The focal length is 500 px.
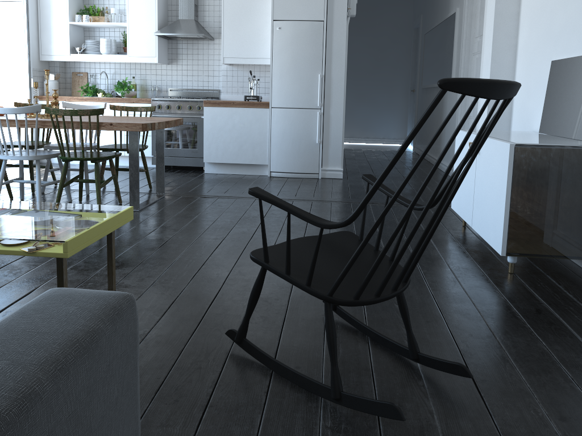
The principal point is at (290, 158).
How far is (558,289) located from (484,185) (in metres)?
0.73

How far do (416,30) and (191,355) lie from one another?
9.18 metres

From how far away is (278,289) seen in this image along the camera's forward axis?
2475 mm

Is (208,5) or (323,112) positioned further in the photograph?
(208,5)

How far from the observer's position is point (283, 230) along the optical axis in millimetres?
3553

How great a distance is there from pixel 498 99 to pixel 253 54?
5.01 metres

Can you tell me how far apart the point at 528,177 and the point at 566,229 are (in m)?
1.16

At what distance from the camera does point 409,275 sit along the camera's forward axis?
1.69 metres

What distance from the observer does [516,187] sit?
697cm

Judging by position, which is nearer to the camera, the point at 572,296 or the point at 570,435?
the point at 570,435

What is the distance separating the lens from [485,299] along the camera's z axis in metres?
2.41

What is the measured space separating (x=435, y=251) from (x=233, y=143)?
3293 millimetres

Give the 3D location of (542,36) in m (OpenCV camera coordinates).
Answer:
(1.83, -0.89, 3.65)

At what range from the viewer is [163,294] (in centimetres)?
236

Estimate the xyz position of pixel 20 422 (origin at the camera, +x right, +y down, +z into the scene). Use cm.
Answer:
(-40, 39, 74)

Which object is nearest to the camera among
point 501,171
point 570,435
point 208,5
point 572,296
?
point 570,435

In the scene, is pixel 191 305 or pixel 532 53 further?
pixel 532 53

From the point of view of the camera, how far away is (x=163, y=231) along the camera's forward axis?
3.44 m

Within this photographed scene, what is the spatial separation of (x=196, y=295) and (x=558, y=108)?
2555 mm

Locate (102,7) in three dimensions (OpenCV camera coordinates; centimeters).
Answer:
(-248, -199, 658)

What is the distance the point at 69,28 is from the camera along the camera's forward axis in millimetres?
6405

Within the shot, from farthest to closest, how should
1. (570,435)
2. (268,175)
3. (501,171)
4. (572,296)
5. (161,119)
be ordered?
(268,175) > (161,119) > (501,171) > (572,296) > (570,435)

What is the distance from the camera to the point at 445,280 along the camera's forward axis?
266 centimetres
